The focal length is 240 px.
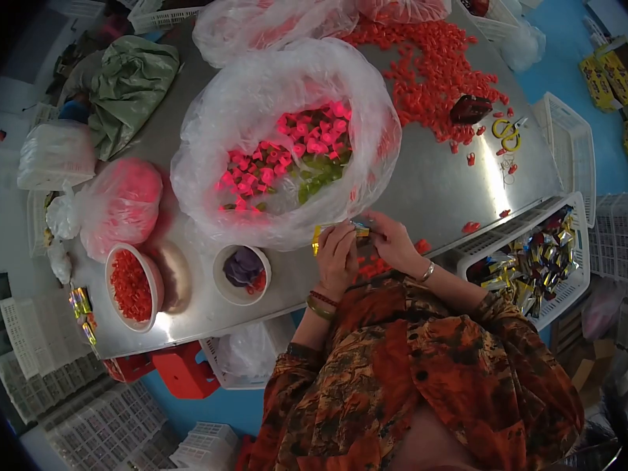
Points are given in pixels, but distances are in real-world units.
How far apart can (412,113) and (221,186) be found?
1.845 feet

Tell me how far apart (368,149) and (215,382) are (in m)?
1.290

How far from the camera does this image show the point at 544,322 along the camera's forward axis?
49.0 cm

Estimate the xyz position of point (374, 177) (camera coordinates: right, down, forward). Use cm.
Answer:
(13.7, -13.4, 53.7)

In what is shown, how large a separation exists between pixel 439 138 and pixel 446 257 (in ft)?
1.274

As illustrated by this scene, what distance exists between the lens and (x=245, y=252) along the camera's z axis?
0.633 meters

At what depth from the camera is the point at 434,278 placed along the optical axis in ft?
1.221

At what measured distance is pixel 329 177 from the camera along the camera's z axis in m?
0.602

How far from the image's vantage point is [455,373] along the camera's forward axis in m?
0.194

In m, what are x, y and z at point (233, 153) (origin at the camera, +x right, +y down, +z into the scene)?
(-0.219, -0.221, 0.607)

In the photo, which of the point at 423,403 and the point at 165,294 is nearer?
the point at 423,403

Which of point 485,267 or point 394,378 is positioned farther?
point 485,267

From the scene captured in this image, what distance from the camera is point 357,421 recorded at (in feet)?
0.619

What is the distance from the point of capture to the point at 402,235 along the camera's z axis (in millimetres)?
409

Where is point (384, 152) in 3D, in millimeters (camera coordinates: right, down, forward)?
(158, -189, 510)

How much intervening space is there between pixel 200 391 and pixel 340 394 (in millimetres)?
1098

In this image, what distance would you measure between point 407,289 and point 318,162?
384 millimetres

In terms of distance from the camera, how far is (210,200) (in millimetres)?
575

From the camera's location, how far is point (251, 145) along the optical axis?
1.774ft

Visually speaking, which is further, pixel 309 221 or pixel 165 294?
pixel 165 294

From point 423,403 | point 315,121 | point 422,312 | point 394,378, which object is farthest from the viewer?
point 315,121

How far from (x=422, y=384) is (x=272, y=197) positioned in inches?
22.01

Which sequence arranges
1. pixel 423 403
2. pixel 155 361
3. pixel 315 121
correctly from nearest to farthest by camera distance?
pixel 423 403, pixel 315 121, pixel 155 361
